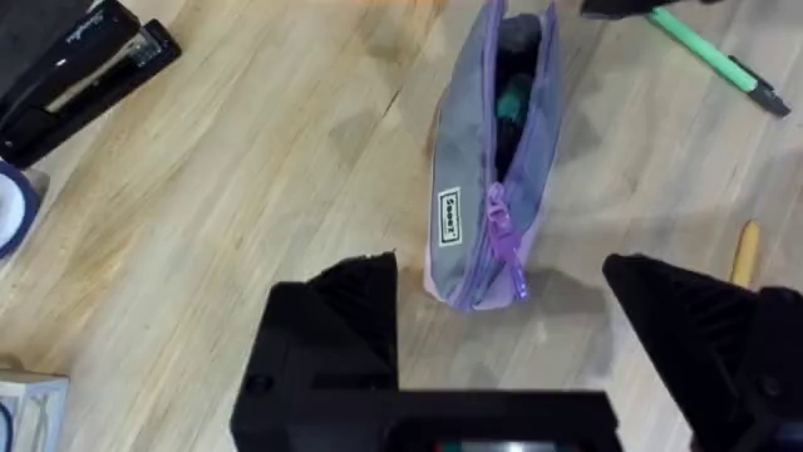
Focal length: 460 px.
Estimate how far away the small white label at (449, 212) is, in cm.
32.0
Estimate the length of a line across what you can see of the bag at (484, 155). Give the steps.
True size ≈ 8.6 cm
Edge pixels: (434, 151), (552, 161)
Size in pixels = √((552 − 434)² + (161 − 151)²) = 118 px
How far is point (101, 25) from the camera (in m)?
0.370
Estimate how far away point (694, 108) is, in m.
0.372
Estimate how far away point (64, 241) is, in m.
0.402
